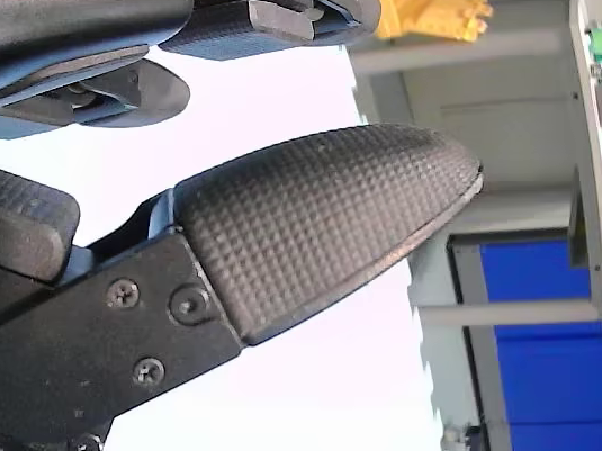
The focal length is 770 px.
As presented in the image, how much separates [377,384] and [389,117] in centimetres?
214.1

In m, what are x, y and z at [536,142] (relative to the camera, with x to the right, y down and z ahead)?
(0.879, -0.320, 2.699)

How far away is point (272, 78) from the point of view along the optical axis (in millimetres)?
435

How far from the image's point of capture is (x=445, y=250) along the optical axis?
301.8cm

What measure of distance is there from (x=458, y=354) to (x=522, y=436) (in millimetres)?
590

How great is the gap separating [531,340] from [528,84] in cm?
112.2

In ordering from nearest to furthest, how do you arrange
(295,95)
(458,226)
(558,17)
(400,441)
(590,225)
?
(295,95) < (400,441) < (590,225) < (558,17) < (458,226)

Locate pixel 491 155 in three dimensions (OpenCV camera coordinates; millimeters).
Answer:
(721, -271, 2799)

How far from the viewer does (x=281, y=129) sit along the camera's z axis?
17.37 inches

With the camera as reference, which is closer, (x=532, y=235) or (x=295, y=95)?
(x=295, y=95)

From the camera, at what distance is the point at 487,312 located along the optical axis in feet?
6.918

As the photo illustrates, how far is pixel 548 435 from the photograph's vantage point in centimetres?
324.4

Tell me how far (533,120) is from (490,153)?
22.9 centimetres

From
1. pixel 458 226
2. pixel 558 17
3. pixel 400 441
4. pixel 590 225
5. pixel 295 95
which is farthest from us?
pixel 458 226

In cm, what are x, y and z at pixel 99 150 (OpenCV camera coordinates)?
(-8.0, -3.1, 29.4)

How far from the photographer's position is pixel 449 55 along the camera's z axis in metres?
1.763

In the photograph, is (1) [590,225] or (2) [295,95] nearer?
(2) [295,95]

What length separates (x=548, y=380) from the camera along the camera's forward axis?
123.26 inches

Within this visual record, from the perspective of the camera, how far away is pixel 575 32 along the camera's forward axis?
160.0cm

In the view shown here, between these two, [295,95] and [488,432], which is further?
[488,432]

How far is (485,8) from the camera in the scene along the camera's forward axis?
1.849 m

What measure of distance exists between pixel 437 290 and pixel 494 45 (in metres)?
1.375

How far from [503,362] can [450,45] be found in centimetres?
185.4
